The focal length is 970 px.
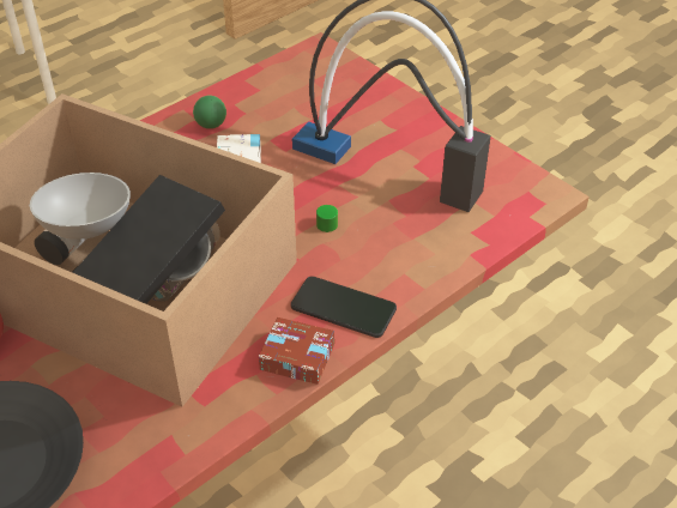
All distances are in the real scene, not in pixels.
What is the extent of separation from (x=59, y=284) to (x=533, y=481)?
1.20m

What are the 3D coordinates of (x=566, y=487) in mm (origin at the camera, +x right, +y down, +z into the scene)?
(473, 485, 2028)

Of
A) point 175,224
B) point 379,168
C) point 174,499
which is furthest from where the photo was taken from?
point 379,168

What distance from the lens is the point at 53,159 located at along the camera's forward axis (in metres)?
1.48

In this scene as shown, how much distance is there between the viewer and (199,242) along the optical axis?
53.05 inches

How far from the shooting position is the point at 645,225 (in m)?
2.59

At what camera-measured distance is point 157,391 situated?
1266 mm

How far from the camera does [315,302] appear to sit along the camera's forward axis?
1380mm

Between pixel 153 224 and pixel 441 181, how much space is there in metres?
0.46

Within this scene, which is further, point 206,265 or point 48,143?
point 48,143

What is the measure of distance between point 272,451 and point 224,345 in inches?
32.64

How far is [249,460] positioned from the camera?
2.07 metres

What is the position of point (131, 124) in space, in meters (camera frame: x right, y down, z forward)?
(-0.301, -0.189, 1.411)

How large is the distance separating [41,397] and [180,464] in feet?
0.68

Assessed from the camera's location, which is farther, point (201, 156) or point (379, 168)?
point (379, 168)

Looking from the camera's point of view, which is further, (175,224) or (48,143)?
(48,143)

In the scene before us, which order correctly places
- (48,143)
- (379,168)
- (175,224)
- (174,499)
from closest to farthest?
1. (174,499)
2. (175,224)
3. (48,143)
4. (379,168)

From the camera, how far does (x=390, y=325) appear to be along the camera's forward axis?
136.1 centimetres

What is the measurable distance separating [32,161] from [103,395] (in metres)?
0.39

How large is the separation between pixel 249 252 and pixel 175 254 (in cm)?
9.7

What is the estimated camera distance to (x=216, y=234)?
56.14 inches

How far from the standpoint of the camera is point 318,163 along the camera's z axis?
1.61m

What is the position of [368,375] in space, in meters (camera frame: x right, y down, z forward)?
(0.069, 0.279, 2.234)
